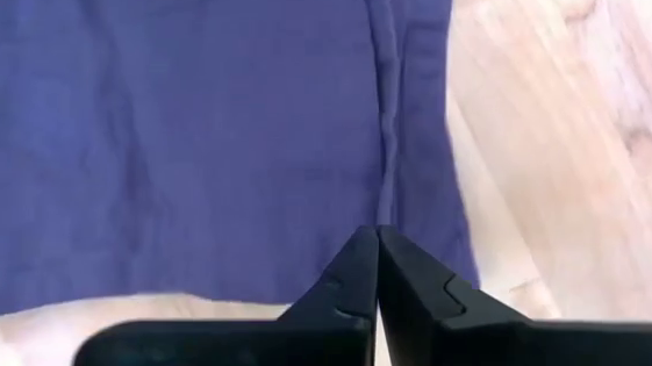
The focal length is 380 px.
What's the depth of the point at 33,119 in this frame?
(a) 9cm (b) 17cm (c) 33cm
Answer: b
How far away from the viewer does the point at 442,171 sit?
(a) 9cm (b) 24cm (c) 14cm (d) 40cm
Answer: c
I wonder if the point at 23,272 is further away from the camera than the point at 488,106.
(a) Yes (b) No
Answer: a
From the camera's point of view, which is nearer: the point at 330,99 or the point at 11,206?
(a) the point at 11,206 (b) the point at 330,99
Answer: b
The point at 627,45 is how far from the camera?
(a) 13cm (b) 24cm
Answer: a
How far is the point at 627,45 to the point at 442,171?
(a) 4cm (b) 8cm
Answer: b
